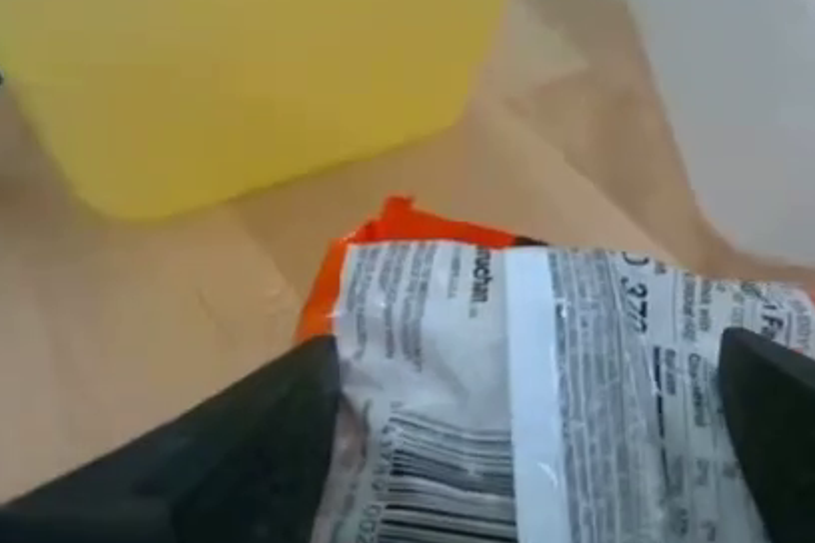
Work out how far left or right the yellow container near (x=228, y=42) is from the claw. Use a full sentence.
Measured sideways from the fingers, the position of the yellow container near (x=228, y=42) is 6.3cm to the left.
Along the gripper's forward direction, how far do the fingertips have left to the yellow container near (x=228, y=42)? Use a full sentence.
The gripper's remaining advance to be level with the yellow container near (x=228, y=42) is 5.3cm.
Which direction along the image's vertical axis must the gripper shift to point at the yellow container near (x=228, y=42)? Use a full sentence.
The gripper, to aim squarely at the yellow container near (x=228, y=42), must move in the image up.
